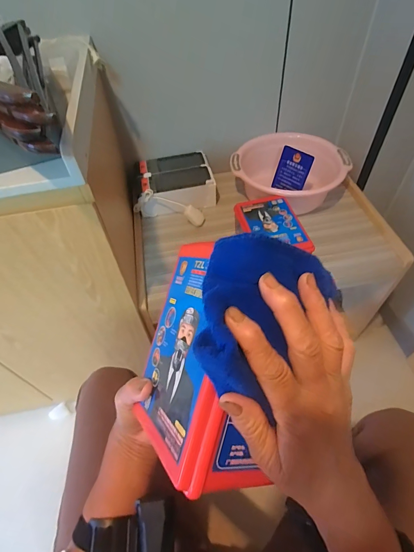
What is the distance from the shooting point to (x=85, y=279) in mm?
581

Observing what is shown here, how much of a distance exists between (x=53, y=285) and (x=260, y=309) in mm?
514

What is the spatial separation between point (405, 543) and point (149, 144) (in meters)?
0.988

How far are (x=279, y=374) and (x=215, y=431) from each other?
6.7 cm

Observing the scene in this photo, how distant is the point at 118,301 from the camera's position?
25.25 inches

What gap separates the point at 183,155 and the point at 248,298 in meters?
0.855

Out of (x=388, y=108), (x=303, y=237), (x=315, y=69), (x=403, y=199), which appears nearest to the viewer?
(x=303, y=237)

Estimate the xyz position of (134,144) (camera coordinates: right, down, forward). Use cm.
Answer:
(-21.6, -39.3, 91.0)

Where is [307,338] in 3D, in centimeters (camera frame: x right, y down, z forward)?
(6.7, 4.2, 20.4)

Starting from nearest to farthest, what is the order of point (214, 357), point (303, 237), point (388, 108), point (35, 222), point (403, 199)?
point (214, 357), point (35, 222), point (303, 237), point (388, 108), point (403, 199)

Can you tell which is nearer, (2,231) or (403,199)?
(2,231)

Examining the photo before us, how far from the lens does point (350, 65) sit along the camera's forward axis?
2.825 ft

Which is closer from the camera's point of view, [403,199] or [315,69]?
[315,69]

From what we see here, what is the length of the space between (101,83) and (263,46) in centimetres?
43.4

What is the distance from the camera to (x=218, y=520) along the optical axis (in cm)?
49.2

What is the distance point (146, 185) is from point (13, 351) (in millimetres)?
550

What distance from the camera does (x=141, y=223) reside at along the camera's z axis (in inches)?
35.08

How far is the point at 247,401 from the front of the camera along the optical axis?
207 millimetres

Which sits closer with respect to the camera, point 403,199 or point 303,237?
point 303,237

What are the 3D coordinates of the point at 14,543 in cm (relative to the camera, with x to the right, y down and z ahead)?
(-54.5, 75.8, 86.5)

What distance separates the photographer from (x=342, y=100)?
91.0cm

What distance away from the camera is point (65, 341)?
731mm

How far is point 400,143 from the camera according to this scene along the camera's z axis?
0.931 meters
